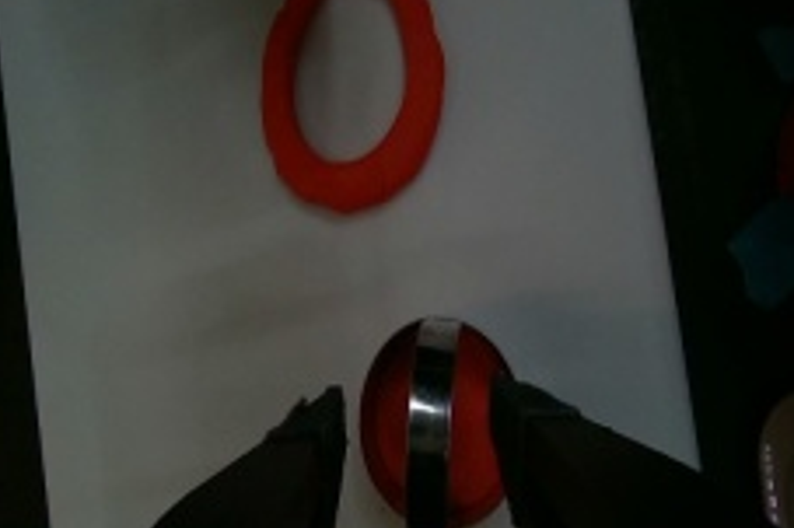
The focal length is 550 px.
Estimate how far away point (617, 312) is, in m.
0.193
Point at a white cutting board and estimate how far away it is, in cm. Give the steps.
Pixel: (180, 298)
Opposite edges: (34, 330), (666, 261)
Span in the image = √((666 − 34)² + (330 − 261)²) = 636 px
Physical span ≈ 25.6 cm
Depth = focal length × physical span / span in the image = 550 × 25.6 / 636 = 22.1 cm
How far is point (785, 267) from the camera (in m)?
0.183
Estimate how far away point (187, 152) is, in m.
0.226
